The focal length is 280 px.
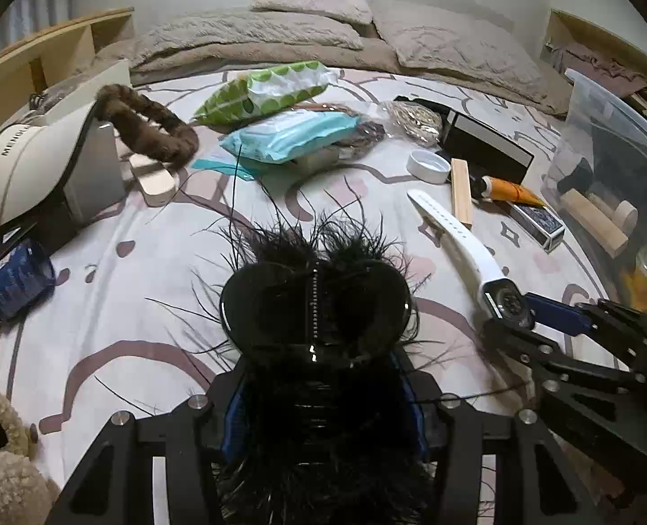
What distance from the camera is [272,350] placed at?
81 mm

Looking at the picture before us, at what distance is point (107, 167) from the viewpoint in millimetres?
206

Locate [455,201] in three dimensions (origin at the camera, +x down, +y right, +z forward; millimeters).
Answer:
(-59, 125, 238)

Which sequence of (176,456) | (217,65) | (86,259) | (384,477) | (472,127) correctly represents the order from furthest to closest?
1. (217,65)
2. (472,127)
3. (86,259)
4. (384,477)
5. (176,456)

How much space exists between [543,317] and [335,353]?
0.529ft

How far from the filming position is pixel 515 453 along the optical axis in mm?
49

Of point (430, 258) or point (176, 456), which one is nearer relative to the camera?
point (176, 456)

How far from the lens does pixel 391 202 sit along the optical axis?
0.805ft

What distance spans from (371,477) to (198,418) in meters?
0.066

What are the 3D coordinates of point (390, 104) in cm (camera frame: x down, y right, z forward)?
(-22.2, 9.4, 33.2)

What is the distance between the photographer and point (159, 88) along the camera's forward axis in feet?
1.536

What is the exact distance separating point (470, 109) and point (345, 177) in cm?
46.5

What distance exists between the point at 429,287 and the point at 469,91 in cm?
74.1

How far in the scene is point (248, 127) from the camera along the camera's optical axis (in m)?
0.279

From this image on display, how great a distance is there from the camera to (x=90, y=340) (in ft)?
0.442

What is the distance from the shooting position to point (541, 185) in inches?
13.02

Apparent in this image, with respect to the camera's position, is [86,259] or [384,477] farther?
[86,259]

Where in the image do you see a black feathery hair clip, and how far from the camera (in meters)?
(315, 302), 0.091 meters
